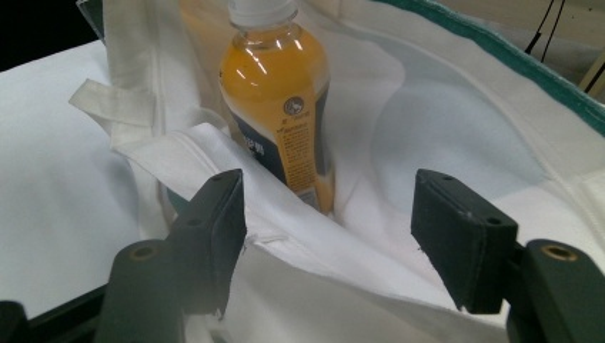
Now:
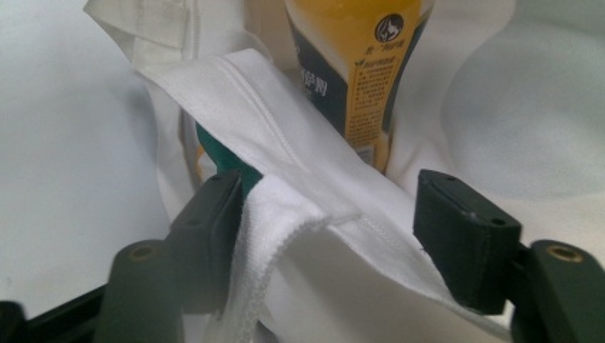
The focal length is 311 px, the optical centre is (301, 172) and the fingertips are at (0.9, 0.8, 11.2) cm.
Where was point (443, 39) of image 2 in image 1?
[361, 94]
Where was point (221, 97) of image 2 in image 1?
[180, 162]
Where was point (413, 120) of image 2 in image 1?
[350, 161]
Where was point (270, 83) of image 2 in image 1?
[220, 148]
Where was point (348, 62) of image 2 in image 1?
[271, 130]
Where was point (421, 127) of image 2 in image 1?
[358, 165]
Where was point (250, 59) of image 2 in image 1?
[204, 131]
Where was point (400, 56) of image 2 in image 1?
[311, 121]
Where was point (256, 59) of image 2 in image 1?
[209, 131]
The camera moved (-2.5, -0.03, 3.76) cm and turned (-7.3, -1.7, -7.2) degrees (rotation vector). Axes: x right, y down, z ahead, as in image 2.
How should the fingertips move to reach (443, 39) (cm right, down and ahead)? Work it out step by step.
In image 1: (361, 94)
Lens distortion: small
With the camera's turn undone = (361, 94) rotated by (7.3, 1.7, 7.2) degrees = (386, 59)
Parallax in x = 386 - 443 = -57 px
Pixels from centre = 386 - 301 = 85 px
Depth = (focal length * move right - pixels from centre * move ahead) / parallax = (311 * (-2.5) - 85 * 3.76) / (-57) = (-777.5 - 319.6) / (-57) = -1097.1 / (-57) = 19.2 cm
Right of the camera = (x - centre x) * depth / focal length = (443 - 301) * 19.2 / 311 = 8.8 cm
Down from the camera = (y - centre y) * depth / focal length = (39 - 172) * 19.2 / 311 = -8.2 cm
Offset = (right, down, depth) - fingertips = (8.8, -8.2, 19.2) - (0.9, 0.8, 11.2) = (7.9, -9.0, 8.0) cm
Is that point where the fingertips would close? no
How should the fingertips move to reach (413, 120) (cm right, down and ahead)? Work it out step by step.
In image 1: (350, 161)
Lens distortion: small
With the camera's turn undone = (350, 161) rotated by (7.3, 1.7, 7.2) degrees = (364, 128)
Parallax in x = 364 - 413 = -49 px
Pixels from centre = 364 - 301 = 63 px
Depth = (focal length * move right - pixels from centre * move ahead) / parallax = (311 * (-2.5) - 63 * 3.76) / (-49) = (-777.5 - 236.88) / (-49) = -1014.38 / (-49) = 20.7 cm
Right of the camera = (x - centre x) * depth / focal length = (413 - 301) * 20.7 / 311 = 7.5 cm
Down from the camera = (y - centre y) * depth / focal length = (120 - 172) * 20.7 / 311 = -3.5 cm
Offset = (right, down, depth) - fingertips = (7.5, -3.5, 20.7) - (0.9, 0.8, 11.2) = (6.6, -4.3, 9.5) cm
Is that point where the fingertips would close? no
